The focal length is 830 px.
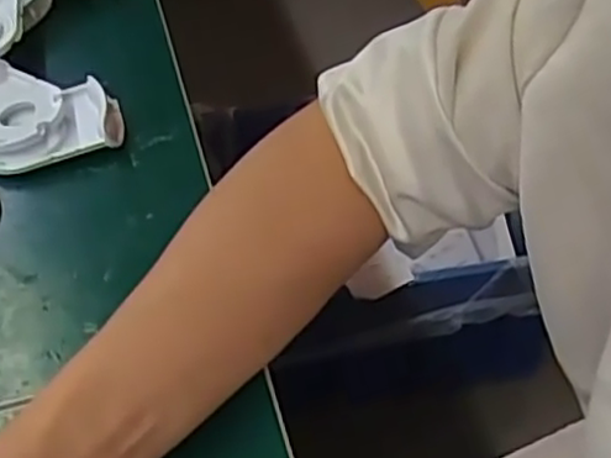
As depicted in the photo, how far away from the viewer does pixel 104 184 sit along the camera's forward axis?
461mm

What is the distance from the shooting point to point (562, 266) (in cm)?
33.3

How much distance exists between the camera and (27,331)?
1.285 ft

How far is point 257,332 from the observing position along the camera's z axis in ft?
1.151

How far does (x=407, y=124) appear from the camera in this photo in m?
0.352

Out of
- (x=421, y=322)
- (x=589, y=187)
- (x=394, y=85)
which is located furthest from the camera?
(x=421, y=322)

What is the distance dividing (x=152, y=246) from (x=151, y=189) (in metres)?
0.039

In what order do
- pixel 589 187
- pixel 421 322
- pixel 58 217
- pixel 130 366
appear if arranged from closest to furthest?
pixel 589 187 < pixel 130 366 < pixel 58 217 < pixel 421 322

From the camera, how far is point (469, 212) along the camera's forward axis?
14.50 inches

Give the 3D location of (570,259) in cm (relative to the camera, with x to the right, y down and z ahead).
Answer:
(10.1, 1.2, 32.7)

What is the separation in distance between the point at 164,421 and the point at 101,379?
0.101ft

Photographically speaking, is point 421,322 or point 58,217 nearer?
point 58,217

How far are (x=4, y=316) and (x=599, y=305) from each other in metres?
0.271

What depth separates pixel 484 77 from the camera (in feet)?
1.042

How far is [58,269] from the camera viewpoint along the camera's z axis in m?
0.421

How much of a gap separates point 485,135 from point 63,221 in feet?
0.774

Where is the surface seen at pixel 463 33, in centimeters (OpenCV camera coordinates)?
(6.1, -7.6, 32.5)

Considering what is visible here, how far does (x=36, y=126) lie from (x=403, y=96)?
22.8 centimetres

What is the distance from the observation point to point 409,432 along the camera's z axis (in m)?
1.362

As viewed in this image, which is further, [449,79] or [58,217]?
[58,217]

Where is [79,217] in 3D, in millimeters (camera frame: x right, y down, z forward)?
(-123, -6, 446)

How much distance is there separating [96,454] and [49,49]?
1.248 ft

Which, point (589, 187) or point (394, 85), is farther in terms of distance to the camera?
point (394, 85)
